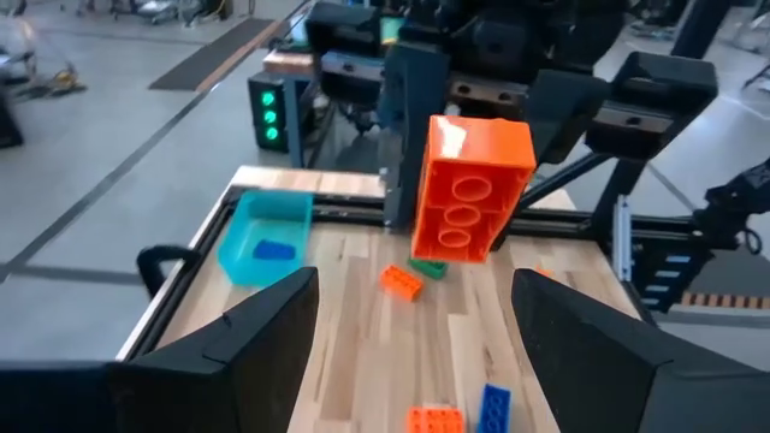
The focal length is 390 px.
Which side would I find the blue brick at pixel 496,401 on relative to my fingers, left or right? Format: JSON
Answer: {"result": "right"}
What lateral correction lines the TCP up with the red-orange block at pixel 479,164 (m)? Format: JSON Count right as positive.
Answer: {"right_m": 0.016}
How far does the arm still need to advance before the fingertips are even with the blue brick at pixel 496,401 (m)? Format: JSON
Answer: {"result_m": 0.272}
